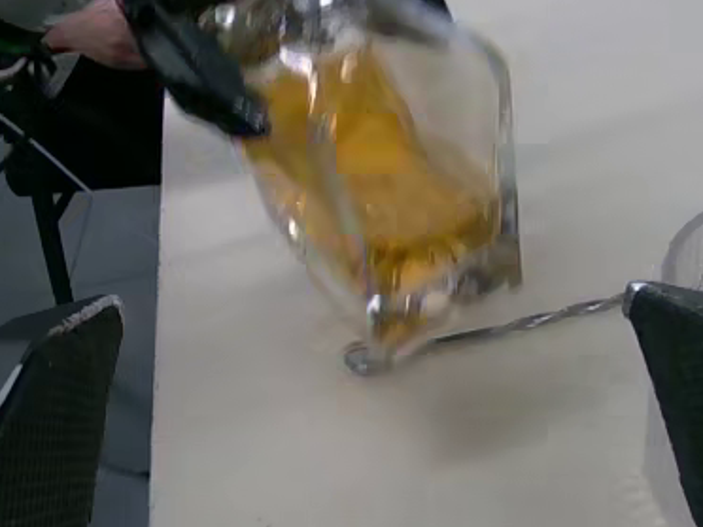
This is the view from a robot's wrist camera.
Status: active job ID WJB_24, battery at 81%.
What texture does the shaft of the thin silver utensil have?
Its shaft is twisted in a spiral, like a rope.

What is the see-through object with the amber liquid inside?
A glass bottle or decanter

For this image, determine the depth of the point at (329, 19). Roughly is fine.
18 centimeters

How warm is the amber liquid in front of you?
I can't tell its temperature from a photo.

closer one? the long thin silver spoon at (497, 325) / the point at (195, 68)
The point at (195, 68)

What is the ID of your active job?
WJB_24

